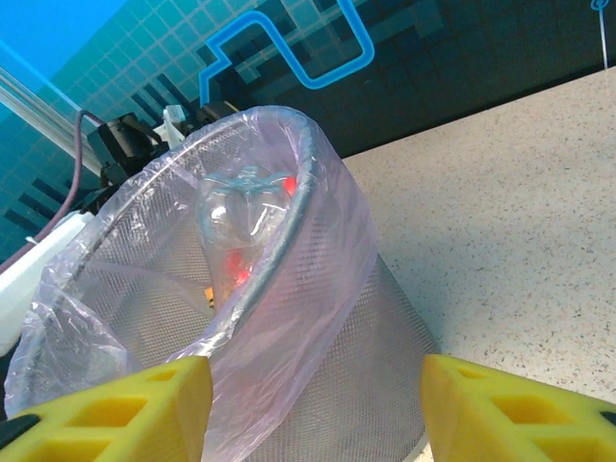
The scene depth at the spot at pixel (13,229) is 0.72 m.
Seen from the camera, the spot at pixel (192,21) lies at a depth of 0.58 m.
The straight-line distance between the spot at pixel (469,222) and the spot at pixel (192,21) is 0.50 m.
In the real scene, the spot at pixel (160,313) and the spot at pixel (301,244) are separated by 0.26 m, point to point.
distance from the spot at pixel (141,348) to the spot at pixel (13,229) is roughly 0.57 m
The range from the camera to the spot at pixel (160,313) is 0.38 m.
The photo places the spot at pixel (577,119) at a depth of 0.46 m.
Seen from the camera, of the spot at pixel (469,222) and the spot at pixel (301,244) the further one is the spot at pixel (469,222).
